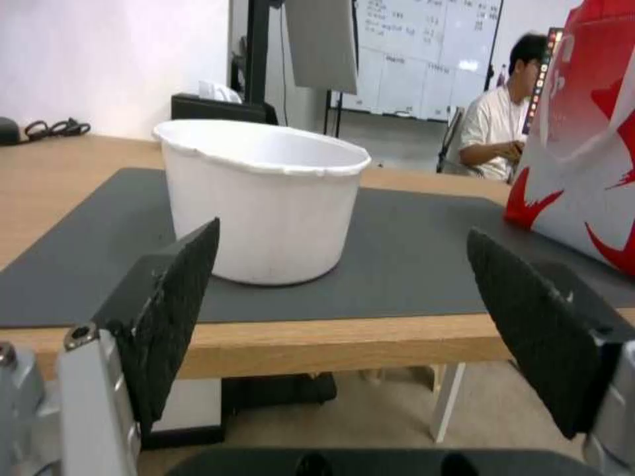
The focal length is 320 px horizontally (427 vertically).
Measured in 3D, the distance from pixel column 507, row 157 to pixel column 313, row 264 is 1876 mm.
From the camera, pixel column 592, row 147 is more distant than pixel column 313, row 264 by 112 mm.
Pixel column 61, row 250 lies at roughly 320 mm from the camera.
